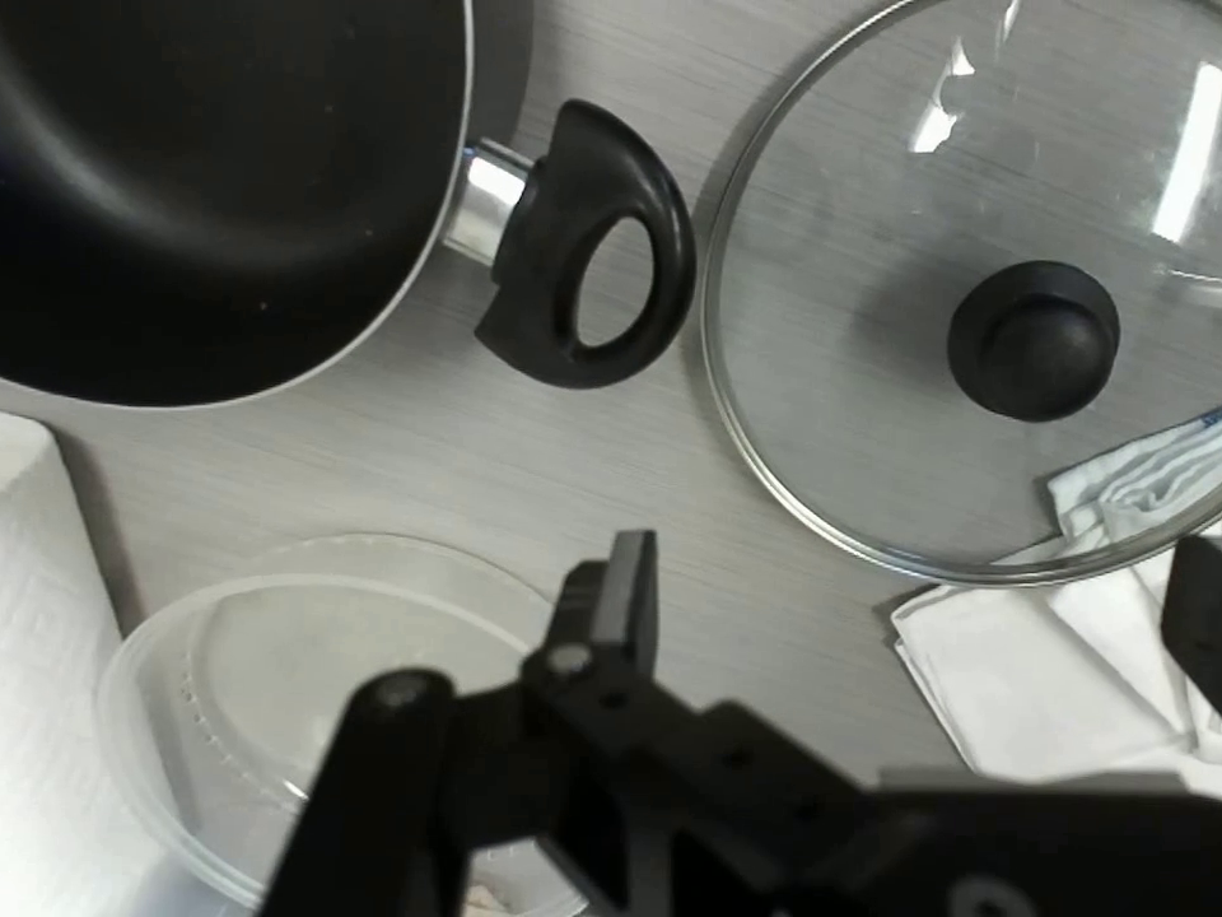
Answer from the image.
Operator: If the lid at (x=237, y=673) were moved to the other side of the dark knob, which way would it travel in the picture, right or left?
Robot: right
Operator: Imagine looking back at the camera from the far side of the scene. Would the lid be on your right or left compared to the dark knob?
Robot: right
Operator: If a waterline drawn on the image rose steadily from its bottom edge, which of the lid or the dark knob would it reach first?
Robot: the lid
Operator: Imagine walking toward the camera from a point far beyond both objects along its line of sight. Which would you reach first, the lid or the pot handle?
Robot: the lid
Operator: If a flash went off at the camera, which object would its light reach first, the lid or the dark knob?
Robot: the dark knob
